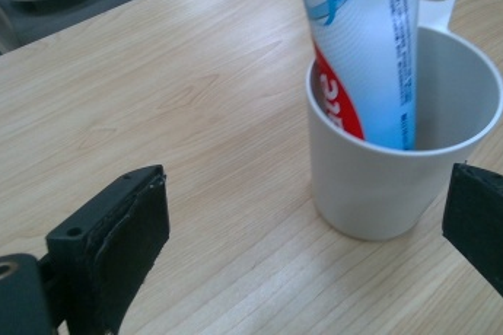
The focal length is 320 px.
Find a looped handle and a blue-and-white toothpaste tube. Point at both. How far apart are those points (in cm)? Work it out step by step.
Looped handle: at (435, 10), depth ≈ 14.9 cm
Blue-and-white toothpaste tube: at (362, 16), depth ≈ 11.7 cm
Gap across the image ≈ 4.8 cm
Depth gap = 14.9 − 11.7 = 3.2 cm
Total distance = √(gap across the image² + depth gap²) = √(4.8² + 3.2²) = 5.8 cm
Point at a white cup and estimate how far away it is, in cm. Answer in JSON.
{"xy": [376, 184], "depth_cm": 12.9}
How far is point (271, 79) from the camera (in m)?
0.279
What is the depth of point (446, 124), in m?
0.160
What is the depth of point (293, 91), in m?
0.268
